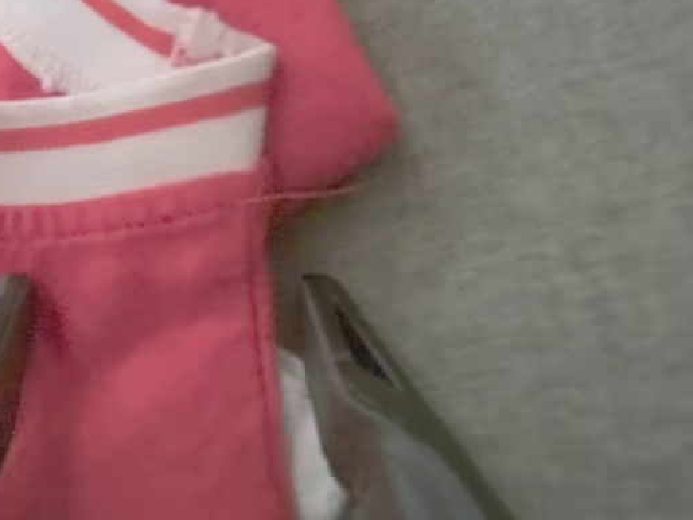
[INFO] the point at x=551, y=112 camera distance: 4.7 in
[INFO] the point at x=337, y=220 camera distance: 4.8 in
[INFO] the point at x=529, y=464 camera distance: 4.0 in
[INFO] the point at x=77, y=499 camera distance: 3.8 in
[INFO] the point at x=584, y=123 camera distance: 4.6 in
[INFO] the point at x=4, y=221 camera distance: 3.9 in
